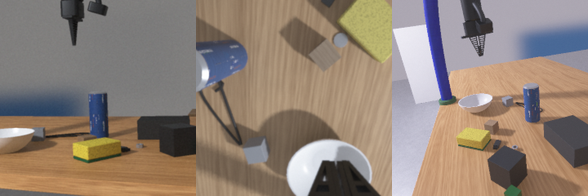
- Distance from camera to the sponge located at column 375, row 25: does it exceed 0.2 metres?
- Yes.
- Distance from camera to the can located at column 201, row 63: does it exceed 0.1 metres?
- Yes.
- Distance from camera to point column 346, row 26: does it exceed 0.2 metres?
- Yes.
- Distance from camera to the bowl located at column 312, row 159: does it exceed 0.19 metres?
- Yes.
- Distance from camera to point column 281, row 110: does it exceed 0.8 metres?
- No.
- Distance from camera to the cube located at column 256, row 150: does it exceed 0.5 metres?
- No.
